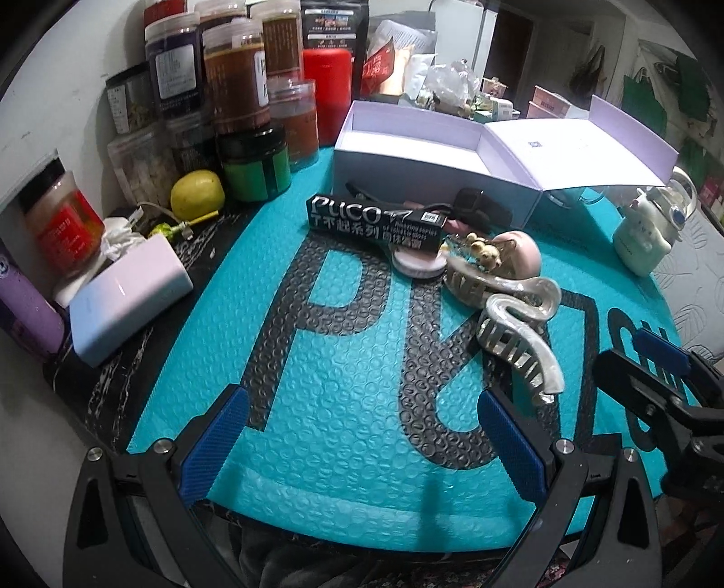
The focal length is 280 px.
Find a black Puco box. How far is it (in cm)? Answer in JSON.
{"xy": [353, 217], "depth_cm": 21.8}
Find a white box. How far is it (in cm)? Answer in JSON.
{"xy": [383, 139], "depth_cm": 37.6}
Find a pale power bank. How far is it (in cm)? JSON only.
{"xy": [149, 278], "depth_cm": 16.6}
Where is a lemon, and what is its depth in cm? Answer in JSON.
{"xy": [197, 195], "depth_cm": 21.4}
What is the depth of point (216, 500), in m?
0.111
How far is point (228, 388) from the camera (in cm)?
10.2
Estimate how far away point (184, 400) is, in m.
0.144
